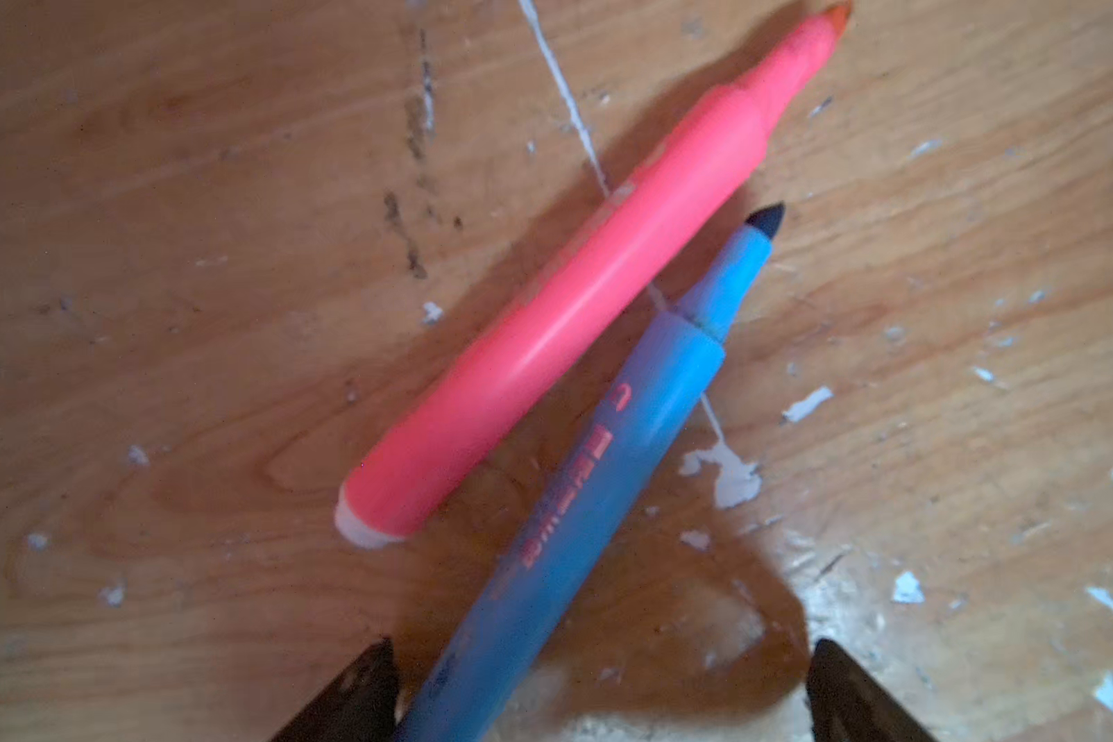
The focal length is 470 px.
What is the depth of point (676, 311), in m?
0.086
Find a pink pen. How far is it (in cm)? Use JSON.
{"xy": [710, 154], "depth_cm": 8.0}
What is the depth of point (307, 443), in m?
0.094
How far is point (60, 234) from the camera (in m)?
0.090
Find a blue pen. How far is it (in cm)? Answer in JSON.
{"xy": [668, 371], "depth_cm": 8.2}
